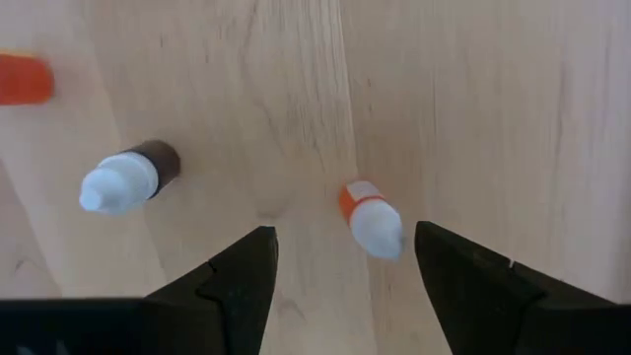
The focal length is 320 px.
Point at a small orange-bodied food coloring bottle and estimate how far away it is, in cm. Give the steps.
Position in the image: (373, 220)
Edge pixels: (354, 236), (390, 205)
Span in the image = sqrt((390 - 354)^2 + (236 - 205)^2) = 48 px
Physical span ≈ 1.6 cm
Distance from the camera = focal length * physical span / span in the image = 320 * 1.6 / 48 = 10.7 cm
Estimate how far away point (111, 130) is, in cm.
11.9
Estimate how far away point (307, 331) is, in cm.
15.2
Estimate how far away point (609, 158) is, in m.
0.141
